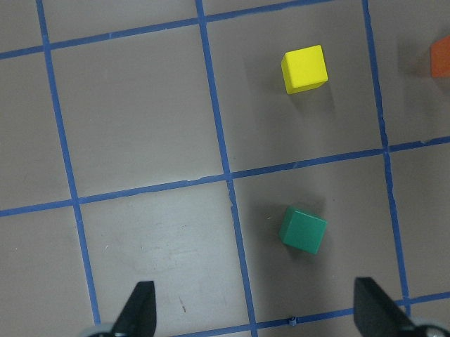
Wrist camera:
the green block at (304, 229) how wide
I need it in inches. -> 2.4 inches.
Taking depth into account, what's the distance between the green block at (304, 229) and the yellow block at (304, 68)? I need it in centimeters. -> 22.0 centimeters.
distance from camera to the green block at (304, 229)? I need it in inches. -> 17.6 inches.
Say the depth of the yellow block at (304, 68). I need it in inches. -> 17.3 inches.
